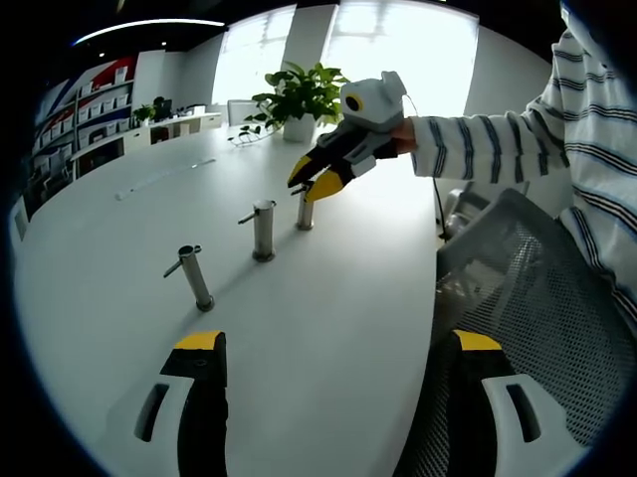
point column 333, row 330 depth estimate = 6.9 in
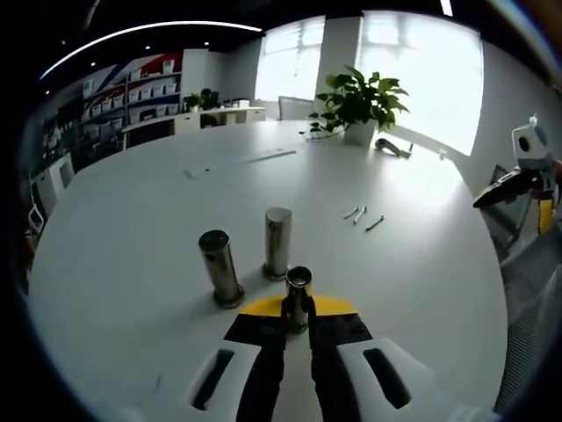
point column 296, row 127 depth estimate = 35.3 in
